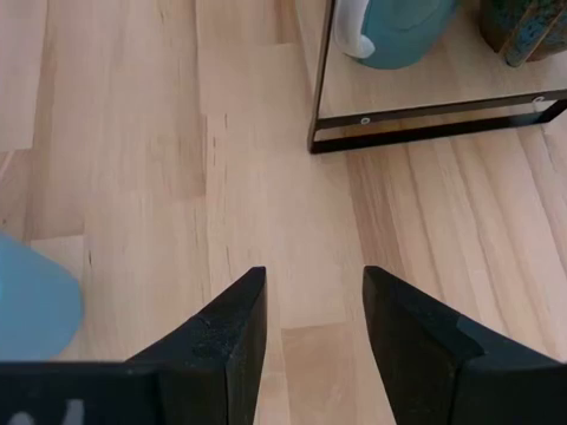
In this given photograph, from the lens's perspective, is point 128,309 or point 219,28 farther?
point 219,28

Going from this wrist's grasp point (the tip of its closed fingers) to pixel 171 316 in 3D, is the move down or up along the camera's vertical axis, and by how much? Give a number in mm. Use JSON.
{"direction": "down", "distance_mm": 53}

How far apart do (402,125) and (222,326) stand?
10.85 inches

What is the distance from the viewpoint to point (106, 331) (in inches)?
10.37

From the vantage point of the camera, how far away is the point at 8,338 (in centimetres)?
19.0

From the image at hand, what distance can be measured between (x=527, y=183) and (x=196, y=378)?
32.7 centimetres

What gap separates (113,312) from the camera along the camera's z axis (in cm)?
26.8

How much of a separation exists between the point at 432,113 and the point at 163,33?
0.25 m

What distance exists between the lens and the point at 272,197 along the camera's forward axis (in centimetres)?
29.5

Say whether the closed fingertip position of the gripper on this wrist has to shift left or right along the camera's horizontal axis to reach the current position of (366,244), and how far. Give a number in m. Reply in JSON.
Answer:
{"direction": "right", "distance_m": 0.051}

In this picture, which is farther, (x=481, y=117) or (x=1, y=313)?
(x=481, y=117)

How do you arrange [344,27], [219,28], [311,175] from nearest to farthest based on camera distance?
[344,27]
[311,175]
[219,28]

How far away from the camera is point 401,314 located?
0.08 meters

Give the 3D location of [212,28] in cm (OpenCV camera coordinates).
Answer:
(-6.5, -16.7, 34.9)

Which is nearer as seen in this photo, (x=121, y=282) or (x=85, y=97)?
(x=121, y=282)

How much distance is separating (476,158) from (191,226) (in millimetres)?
230

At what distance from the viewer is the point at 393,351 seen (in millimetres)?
84

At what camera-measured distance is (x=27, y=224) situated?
0.947 ft

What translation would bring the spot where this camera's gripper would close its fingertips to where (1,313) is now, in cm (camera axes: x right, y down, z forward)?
(-14.5, 2.8, 7.1)

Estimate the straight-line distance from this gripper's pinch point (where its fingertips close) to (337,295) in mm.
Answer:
169

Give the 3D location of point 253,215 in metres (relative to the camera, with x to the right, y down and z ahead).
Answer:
(-0.023, 0.002, 0.291)

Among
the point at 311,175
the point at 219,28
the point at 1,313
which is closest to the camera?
the point at 1,313

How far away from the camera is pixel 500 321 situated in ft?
0.87

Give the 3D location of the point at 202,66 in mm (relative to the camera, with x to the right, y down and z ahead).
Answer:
(-71, -128, 335)

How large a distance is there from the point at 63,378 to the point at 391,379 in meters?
0.07

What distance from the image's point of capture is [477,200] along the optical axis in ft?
0.96

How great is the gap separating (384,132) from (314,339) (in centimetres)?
16.9
